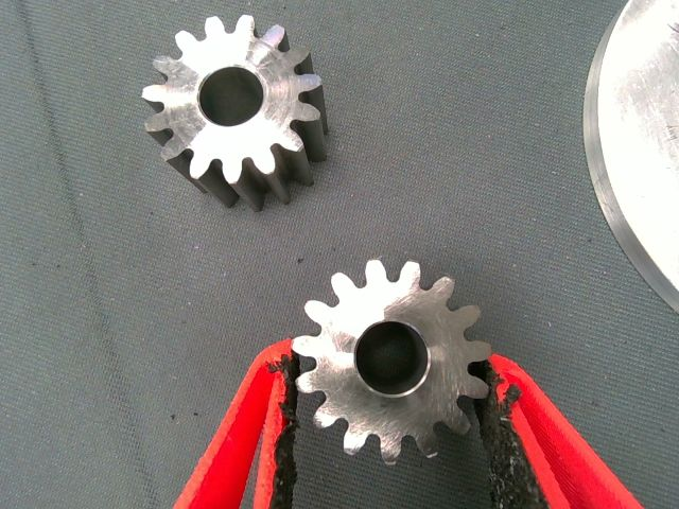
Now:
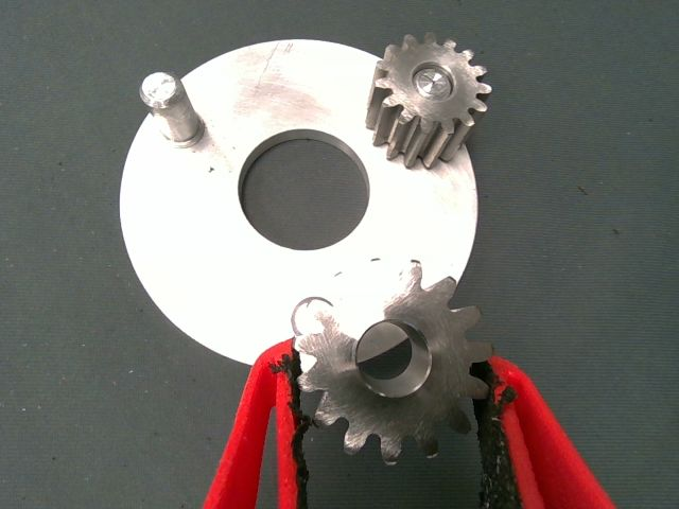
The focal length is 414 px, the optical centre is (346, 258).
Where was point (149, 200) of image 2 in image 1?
[626, 97]
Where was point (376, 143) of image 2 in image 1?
out of view
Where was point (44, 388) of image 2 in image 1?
[454, 303]
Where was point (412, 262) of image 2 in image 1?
moved
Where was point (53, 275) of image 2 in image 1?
[477, 165]
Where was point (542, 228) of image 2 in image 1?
out of view
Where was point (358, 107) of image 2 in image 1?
out of view
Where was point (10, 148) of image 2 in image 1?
out of view
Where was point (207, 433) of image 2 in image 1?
[647, 417]
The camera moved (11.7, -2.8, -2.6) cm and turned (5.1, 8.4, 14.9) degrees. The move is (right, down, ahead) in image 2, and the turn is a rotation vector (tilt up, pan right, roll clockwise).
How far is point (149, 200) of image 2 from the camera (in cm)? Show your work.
In image 1: (626, 97)
Lens distortion: small
Corrected for the turn = (626, 97) rotated by (-5.1, -8.4, -14.9) degrees = (499, 96)
Shift in x = 499 - 149 = 350 px
Pixels from centre = 499 - 346 = 153 px
Depth = (focal length * move right - pixels from centre * move ahead) / shift = (414 * 11.7 - 153 * (-2.6)) / 350 = (4843.8 - (-397.8)) / 350 = 5241.6 / 350 = 15.0 cm
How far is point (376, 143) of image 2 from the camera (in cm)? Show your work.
In image 1: out of view, so can't triangulate
Estimated depth ≈ 16.0 cm
